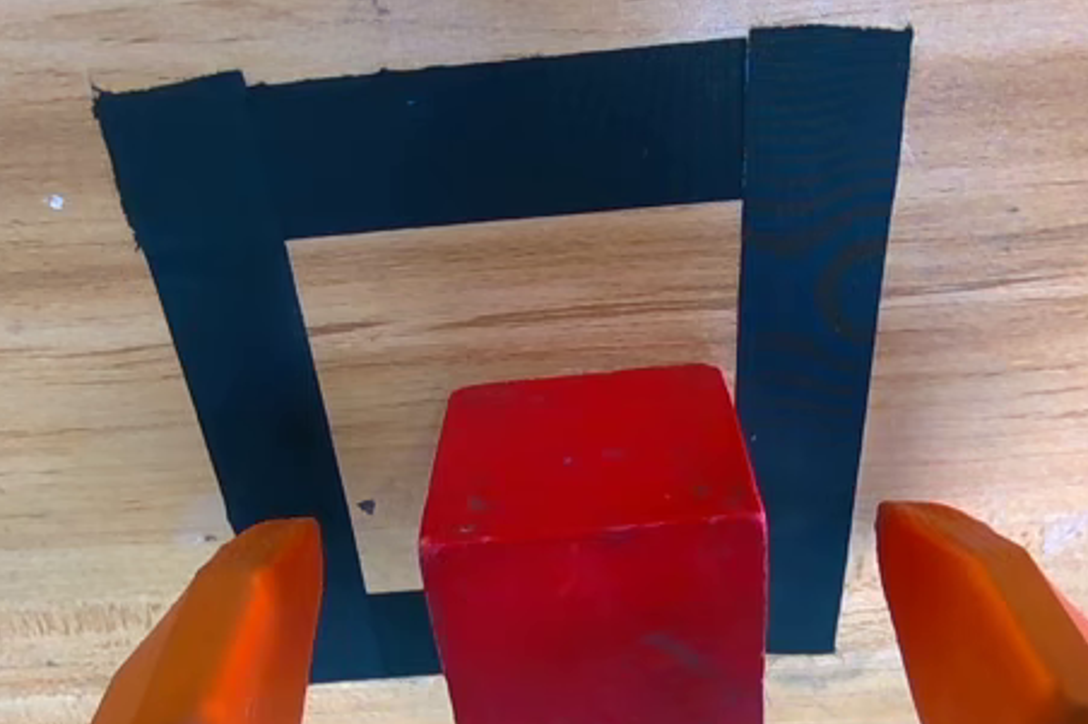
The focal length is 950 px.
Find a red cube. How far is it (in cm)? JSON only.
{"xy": [595, 544], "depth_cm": 10.5}
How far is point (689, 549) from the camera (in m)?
0.11
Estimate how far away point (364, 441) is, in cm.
14.7
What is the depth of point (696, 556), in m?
0.11
